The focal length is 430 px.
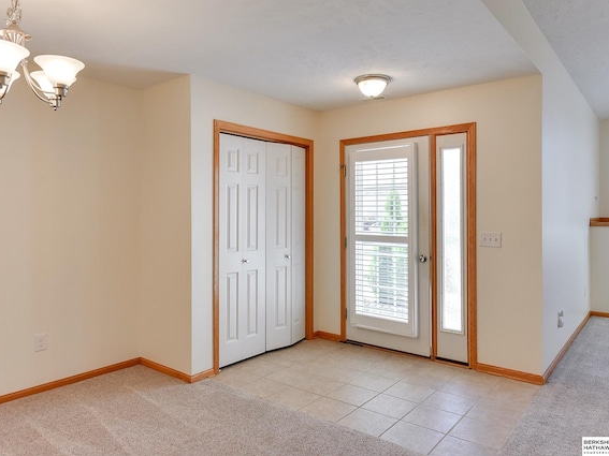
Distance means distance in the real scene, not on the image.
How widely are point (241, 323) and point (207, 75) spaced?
6.91 ft

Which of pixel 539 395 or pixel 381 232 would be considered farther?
pixel 381 232

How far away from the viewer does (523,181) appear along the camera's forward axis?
10.9 feet

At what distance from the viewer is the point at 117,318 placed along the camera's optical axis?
12.2 ft

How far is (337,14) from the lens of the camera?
2324 millimetres

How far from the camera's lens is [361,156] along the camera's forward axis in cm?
422

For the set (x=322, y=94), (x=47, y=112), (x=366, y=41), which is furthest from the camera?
(x=322, y=94)

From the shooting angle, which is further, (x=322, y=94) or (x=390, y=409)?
(x=322, y=94)

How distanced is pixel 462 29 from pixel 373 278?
2395 mm

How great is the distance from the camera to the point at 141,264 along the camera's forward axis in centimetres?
385

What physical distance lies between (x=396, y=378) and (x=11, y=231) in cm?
308

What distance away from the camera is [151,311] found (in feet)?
12.3

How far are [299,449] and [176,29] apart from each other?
2.51 meters

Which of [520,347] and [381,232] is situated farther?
[381,232]

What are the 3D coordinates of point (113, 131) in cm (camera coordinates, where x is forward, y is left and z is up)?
(366, 160, 81)

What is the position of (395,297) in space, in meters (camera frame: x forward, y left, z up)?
(4.03, -0.86, -0.66)

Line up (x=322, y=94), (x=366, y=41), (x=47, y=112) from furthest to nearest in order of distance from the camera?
(x=322, y=94) → (x=47, y=112) → (x=366, y=41)

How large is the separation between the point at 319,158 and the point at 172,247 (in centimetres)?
184

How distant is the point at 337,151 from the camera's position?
14.5 ft

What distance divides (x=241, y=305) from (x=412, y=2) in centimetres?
273

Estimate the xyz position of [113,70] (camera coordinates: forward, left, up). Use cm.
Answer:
(327, 143, 119)

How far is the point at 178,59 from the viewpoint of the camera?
304cm

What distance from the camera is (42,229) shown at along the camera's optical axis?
3.26 meters
